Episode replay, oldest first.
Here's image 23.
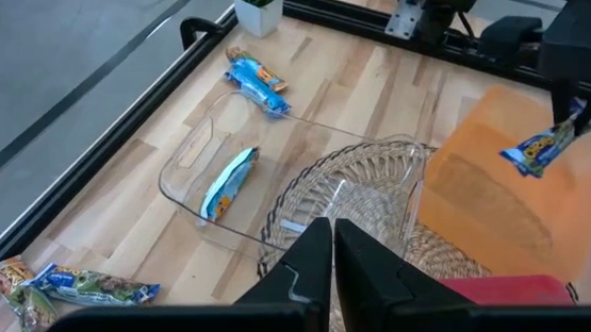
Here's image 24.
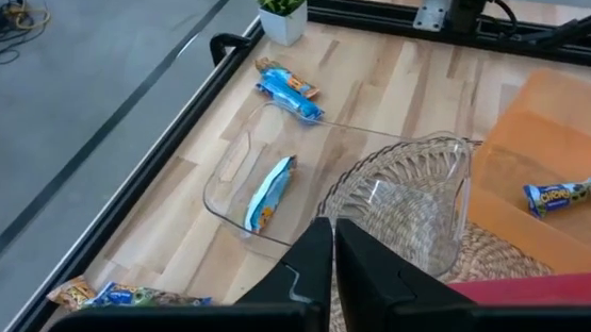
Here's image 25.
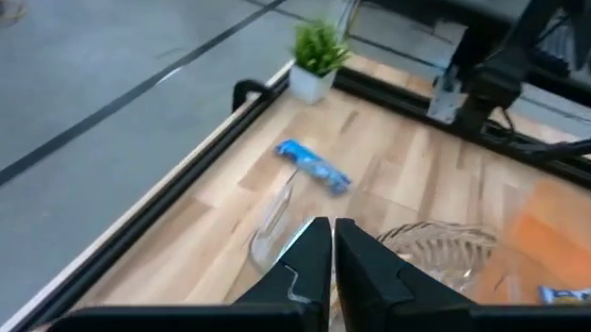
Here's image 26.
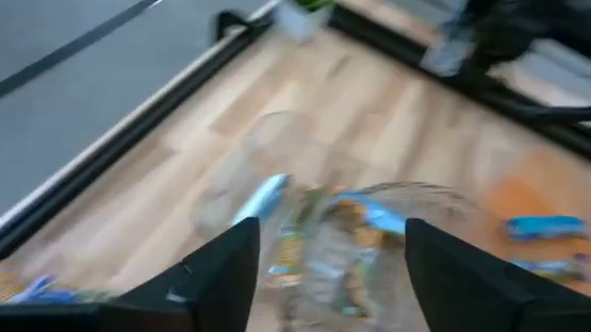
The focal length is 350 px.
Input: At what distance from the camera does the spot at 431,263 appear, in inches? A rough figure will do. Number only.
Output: 3
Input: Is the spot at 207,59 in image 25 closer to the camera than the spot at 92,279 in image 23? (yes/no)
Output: No.
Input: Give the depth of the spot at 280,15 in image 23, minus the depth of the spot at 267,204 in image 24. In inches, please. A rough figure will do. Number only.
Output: 9
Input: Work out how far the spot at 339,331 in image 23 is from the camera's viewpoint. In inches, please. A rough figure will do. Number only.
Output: 14
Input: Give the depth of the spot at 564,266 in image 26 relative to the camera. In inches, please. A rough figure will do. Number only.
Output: 17
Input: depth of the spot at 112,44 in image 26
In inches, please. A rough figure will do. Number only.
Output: 67
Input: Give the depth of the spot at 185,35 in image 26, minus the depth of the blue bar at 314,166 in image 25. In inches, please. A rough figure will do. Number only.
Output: 50
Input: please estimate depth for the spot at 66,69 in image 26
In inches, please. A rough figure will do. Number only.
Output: 62
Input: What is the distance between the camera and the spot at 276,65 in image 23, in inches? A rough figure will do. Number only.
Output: 24
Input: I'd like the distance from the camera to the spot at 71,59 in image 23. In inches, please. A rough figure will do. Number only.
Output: 75
